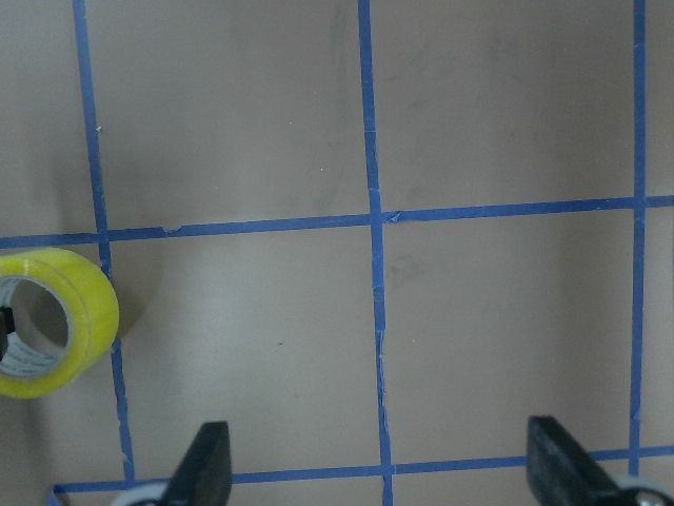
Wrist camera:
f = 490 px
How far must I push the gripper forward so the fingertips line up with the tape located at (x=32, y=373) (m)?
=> Roughly 0.210 m ahead of the tips.
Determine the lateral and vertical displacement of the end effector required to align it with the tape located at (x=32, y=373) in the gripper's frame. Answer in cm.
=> The gripper should go 24.9 cm left and 5.4 cm down.
